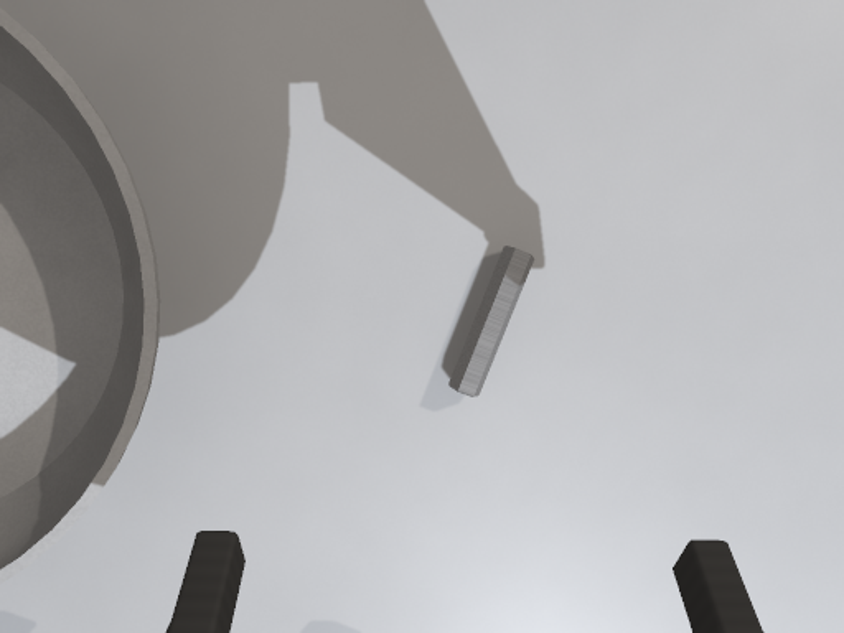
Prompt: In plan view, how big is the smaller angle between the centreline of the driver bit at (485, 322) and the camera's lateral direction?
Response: 68 deg.

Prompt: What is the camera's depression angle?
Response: 82 deg.

